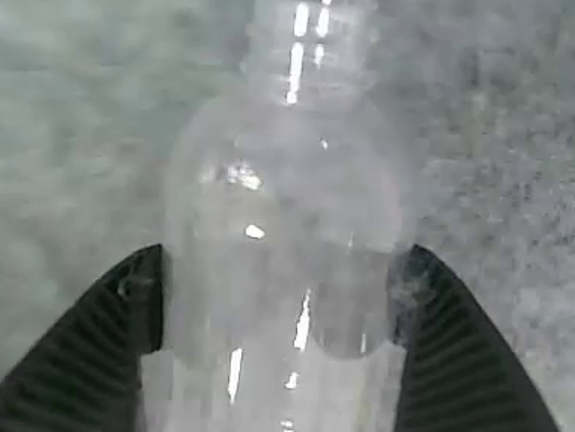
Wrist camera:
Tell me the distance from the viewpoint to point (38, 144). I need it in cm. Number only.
18
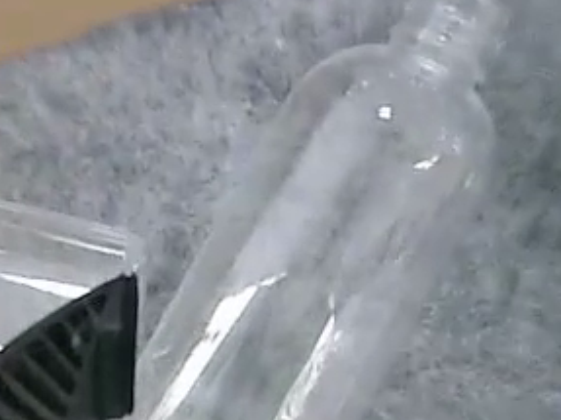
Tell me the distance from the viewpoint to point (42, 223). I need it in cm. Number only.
20
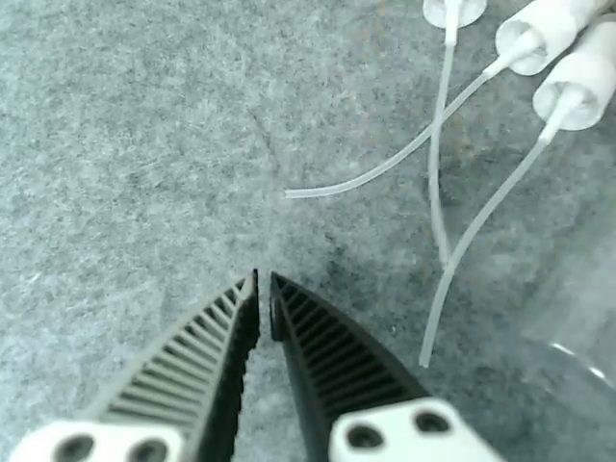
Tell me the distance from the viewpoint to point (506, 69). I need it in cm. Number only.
18
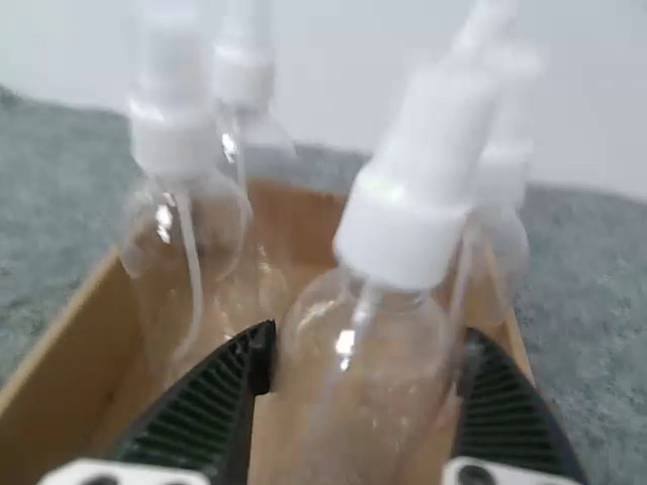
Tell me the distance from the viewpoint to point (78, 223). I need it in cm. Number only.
30
